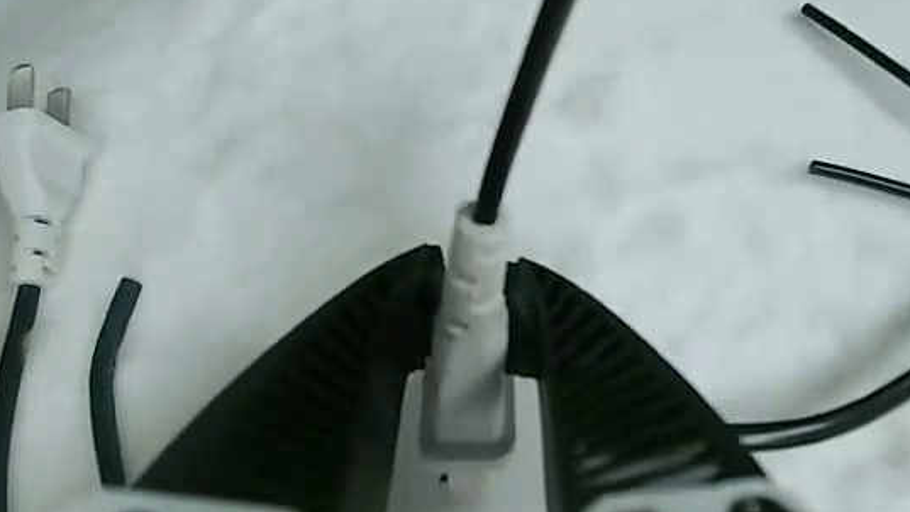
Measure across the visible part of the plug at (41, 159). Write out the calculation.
Actual size ~ 4.8 cm
Opposite edges: (25, 64), (58, 255)
Size in pixels = sqrt((58 - 25)**2 + (255 - 64)**2) = 194 px
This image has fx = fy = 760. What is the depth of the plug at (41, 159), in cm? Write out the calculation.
Depth = focal length * actual size / size in pixels = 760 * 4.8 / 194 = 18.8 cm
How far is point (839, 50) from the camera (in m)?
0.215
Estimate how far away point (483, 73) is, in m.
0.210
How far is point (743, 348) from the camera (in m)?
0.166
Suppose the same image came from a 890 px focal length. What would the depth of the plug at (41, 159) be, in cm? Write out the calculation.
Depth = focal length * actual size / size in pixels = 890 * 4.8 / 194 = 22.0 cm
